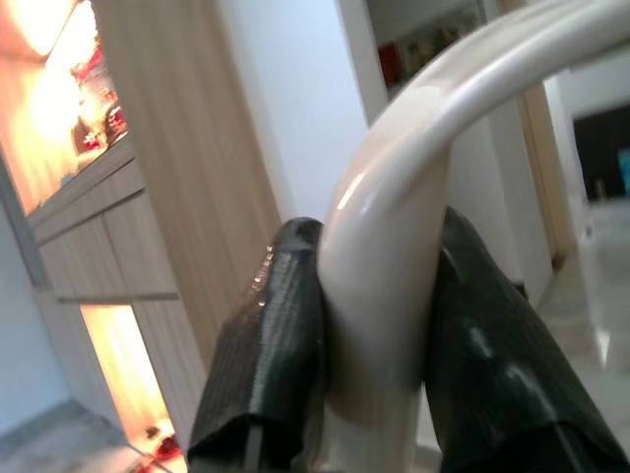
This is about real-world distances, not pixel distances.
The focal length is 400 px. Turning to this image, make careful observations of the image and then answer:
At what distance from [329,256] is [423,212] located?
0.055ft

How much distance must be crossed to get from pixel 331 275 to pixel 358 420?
0.032 m

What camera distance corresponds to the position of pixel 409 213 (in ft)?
0.197

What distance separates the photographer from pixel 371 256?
2.44 inches

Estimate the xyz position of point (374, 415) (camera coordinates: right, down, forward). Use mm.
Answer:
(11, 36, 77)

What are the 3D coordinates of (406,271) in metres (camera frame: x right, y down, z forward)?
(0.014, 0.007, 0.063)

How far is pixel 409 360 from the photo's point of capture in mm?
71

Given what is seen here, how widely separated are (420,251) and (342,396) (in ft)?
0.109

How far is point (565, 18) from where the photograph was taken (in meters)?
0.088

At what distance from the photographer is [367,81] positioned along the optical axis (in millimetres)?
1048

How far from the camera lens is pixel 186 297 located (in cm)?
105.8

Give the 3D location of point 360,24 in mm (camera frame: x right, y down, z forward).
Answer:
(118, -543, 1050)

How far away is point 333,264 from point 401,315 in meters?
0.014

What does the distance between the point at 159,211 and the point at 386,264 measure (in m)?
1.049

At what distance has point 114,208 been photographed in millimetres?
1169

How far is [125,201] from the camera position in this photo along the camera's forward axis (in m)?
1.107

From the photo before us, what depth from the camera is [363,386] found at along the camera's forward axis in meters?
0.075
